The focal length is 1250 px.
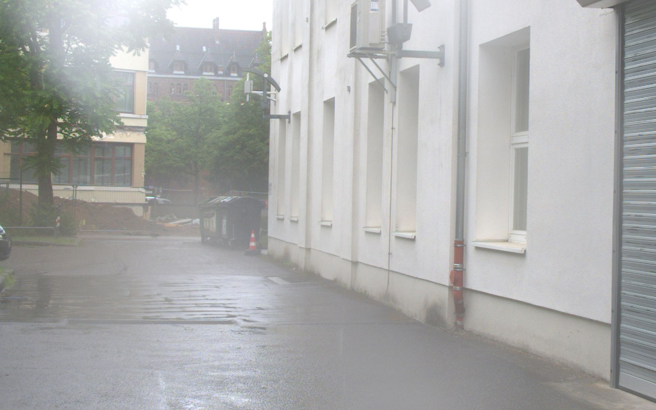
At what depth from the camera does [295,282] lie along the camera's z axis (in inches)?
879

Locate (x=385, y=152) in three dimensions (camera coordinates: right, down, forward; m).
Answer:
(0.89, -0.82, 19.63)

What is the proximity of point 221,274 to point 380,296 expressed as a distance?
560 centimetres

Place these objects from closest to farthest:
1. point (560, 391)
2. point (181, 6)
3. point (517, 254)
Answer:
point (560, 391) < point (517, 254) < point (181, 6)

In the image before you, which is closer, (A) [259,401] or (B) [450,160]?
(A) [259,401]

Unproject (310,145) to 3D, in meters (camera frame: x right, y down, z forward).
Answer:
(-0.35, -1.19, 25.28)

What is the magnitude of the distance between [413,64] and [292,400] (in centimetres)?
841

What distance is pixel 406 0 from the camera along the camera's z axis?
17.8 meters

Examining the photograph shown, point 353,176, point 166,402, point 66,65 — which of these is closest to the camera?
point 166,402

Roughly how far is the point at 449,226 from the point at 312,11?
12.7 m

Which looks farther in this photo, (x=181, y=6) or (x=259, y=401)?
(x=181, y=6)

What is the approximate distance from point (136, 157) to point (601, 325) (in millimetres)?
63338

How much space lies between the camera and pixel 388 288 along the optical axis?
18.6 meters

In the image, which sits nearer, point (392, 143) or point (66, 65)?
point (392, 143)

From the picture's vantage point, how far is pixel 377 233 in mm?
19519

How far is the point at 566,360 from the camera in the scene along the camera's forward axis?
11.9 metres

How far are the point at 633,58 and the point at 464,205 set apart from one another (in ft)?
15.9

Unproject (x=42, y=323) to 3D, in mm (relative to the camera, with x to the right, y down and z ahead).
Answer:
(-3501, 1444, 15386)

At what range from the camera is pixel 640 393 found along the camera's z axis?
10121mm

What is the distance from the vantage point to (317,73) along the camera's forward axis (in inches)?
971

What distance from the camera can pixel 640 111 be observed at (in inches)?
406

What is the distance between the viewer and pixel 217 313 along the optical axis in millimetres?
17100

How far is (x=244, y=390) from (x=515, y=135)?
5414 millimetres
